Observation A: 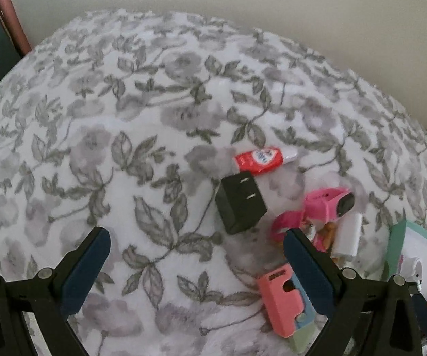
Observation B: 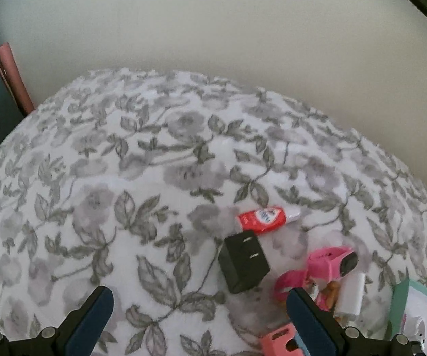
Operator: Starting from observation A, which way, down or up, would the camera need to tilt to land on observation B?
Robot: up
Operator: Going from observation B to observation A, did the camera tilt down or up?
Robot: down
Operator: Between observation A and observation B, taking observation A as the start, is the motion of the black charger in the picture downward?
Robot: yes
